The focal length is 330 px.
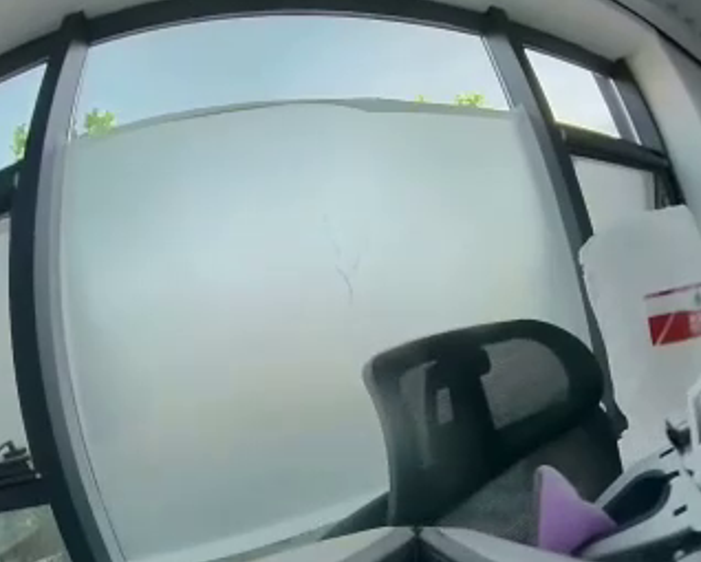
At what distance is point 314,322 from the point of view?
905 millimetres

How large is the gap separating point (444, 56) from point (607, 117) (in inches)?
37.73

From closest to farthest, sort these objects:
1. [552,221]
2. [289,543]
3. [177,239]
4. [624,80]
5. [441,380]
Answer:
[441,380] < [289,543] < [177,239] < [552,221] < [624,80]

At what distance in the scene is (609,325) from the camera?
57.8cm

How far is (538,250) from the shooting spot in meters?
1.088

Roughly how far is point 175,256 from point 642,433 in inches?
48.22

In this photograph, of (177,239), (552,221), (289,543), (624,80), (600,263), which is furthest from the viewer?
(624,80)

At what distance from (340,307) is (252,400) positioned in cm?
34.2

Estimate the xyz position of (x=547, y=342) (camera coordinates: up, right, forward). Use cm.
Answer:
(-7.2, 25.4, 37.9)

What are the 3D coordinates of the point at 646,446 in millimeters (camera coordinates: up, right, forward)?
(-322, 624, 473)

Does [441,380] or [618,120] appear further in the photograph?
[618,120]

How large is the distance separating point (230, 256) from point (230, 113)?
0.472 m

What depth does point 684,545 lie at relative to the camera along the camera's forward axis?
0.352 feet

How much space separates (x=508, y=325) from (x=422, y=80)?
1161 mm

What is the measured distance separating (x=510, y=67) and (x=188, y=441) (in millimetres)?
1746

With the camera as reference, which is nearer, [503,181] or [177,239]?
[177,239]

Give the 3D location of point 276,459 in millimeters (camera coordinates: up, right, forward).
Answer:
(-458, -209, 794)

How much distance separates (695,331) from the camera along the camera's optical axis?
423 mm

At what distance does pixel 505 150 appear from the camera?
117.0cm

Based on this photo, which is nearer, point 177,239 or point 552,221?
point 177,239

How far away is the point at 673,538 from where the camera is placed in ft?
0.368

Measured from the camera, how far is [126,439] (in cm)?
75.2

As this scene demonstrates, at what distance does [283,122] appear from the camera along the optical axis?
1045mm
